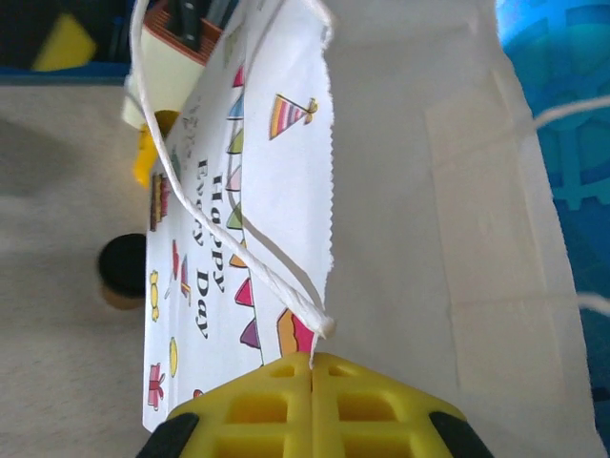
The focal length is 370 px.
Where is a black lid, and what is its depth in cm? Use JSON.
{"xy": [121, 261], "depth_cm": 45.9}
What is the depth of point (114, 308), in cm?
52.4
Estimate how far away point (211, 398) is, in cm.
6.8
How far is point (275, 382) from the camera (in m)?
0.074
